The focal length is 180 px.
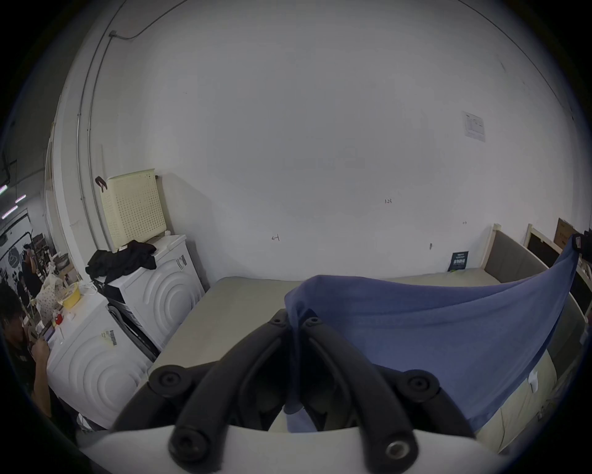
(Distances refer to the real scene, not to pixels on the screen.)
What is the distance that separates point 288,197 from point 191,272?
80.8 cm

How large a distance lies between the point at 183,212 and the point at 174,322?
72.9 cm

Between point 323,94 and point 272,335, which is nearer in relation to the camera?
point 272,335

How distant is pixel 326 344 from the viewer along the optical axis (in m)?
0.071

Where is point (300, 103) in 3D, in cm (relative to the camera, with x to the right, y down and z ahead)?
(2.1, -67.5, 71.3)

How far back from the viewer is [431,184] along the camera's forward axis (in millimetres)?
760

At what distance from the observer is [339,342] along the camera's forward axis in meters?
0.072

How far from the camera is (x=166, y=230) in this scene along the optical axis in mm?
1050

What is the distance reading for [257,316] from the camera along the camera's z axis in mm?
796

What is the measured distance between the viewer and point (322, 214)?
929mm

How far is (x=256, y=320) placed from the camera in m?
0.774

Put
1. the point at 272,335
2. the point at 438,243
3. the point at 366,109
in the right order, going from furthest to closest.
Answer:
the point at 438,243 → the point at 366,109 → the point at 272,335

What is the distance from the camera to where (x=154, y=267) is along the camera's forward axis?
70.2 cm

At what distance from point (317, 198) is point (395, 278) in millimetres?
694

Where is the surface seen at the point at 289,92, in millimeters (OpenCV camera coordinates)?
(-37, -740, 692)

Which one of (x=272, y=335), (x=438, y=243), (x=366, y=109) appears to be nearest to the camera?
(x=272, y=335)

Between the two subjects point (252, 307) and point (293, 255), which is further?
point (293, 255)

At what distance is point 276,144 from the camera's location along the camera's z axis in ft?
2.676

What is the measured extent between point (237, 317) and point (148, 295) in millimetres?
494

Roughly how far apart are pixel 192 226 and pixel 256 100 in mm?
903

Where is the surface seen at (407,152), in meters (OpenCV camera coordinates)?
(0.580, -0.445, 0.724)

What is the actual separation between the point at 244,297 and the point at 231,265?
31.0cm
